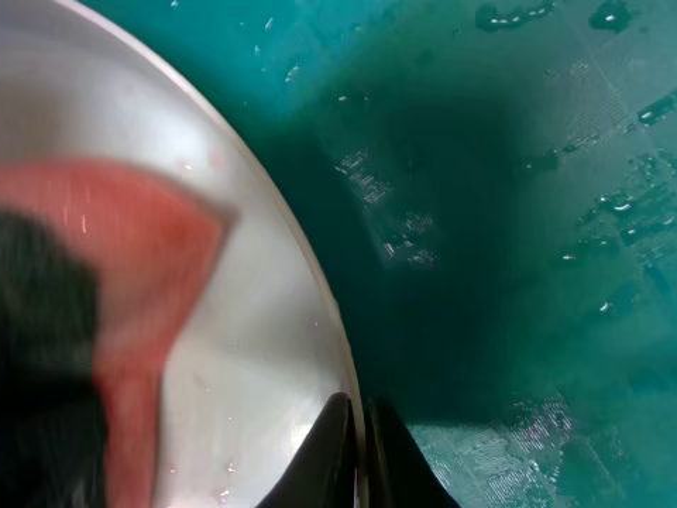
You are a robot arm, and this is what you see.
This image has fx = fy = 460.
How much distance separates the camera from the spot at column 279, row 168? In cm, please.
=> 9.2 centimetres.
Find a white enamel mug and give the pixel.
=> White enamel mug not visible.
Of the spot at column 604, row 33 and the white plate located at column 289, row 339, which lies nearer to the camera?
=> The spot at column 604, row 33.
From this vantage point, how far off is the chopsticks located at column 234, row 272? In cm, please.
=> Chopsticks not found.
